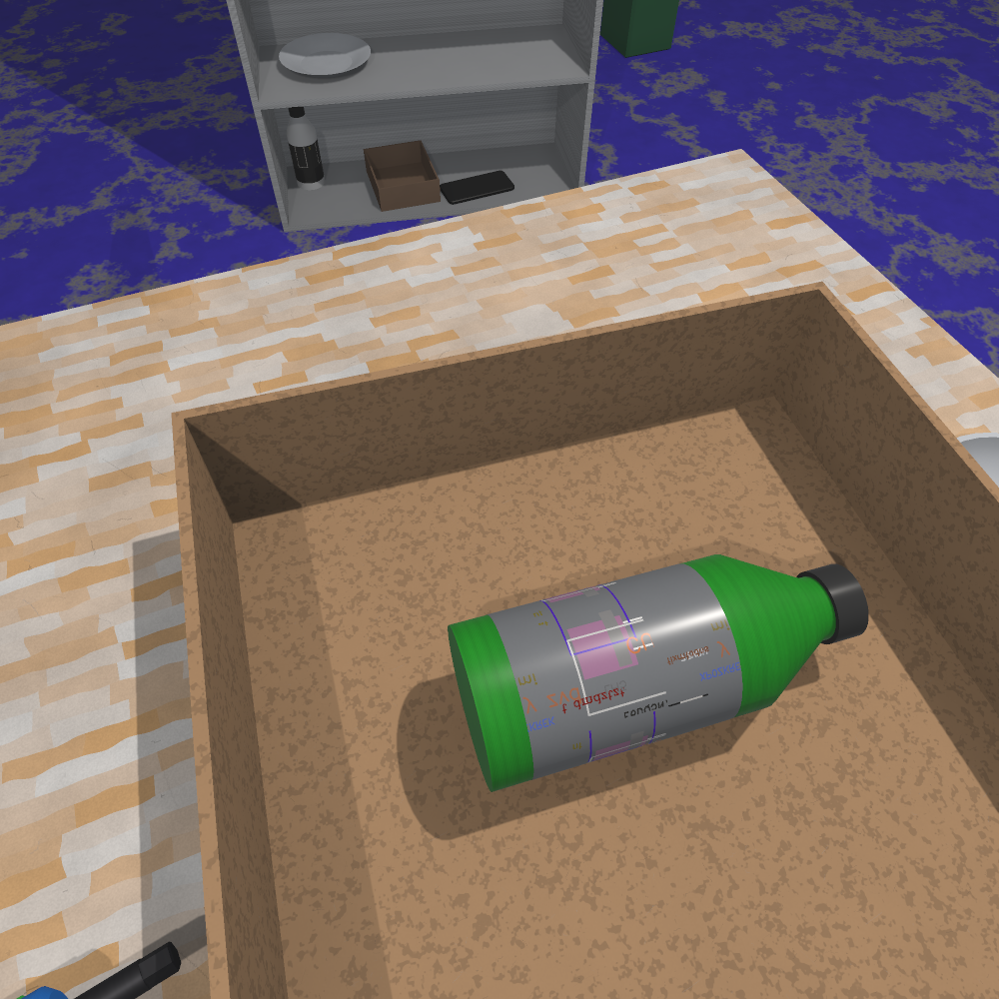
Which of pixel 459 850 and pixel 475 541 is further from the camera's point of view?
pixel 475 541

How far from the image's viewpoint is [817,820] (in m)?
0.29

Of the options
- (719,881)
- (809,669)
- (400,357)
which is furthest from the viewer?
(400,357)

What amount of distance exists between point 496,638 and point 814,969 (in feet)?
0.51

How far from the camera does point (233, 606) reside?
0.32 metres

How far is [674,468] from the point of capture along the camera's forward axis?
392 mm

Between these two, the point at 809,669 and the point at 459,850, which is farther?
the point at 809,669

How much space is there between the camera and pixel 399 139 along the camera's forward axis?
5.415 feet

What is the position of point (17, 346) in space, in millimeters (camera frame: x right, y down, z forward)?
(-278, -88, 446)

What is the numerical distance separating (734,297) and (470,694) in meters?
0.32

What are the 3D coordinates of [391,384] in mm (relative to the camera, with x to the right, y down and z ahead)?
(-46, -49, 332)

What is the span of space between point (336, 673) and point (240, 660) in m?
0.04

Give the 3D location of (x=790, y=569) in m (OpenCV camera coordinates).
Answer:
(0.134, 0.032, 0.357)

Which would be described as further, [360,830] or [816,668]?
[816,668]

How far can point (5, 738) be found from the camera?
12.24 inches

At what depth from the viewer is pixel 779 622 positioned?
277mm

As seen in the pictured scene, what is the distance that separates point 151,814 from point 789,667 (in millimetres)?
245

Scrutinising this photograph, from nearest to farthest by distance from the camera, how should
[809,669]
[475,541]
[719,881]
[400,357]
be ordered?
[719,881] → [809,669] → [475,541] → [400,357]

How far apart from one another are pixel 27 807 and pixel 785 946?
28.3 centimetres

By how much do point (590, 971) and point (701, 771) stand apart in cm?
8.2

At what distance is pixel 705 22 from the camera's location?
6.924 feet

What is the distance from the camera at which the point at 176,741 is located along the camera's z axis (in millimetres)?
311

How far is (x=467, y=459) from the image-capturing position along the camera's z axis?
38.7 centimetres
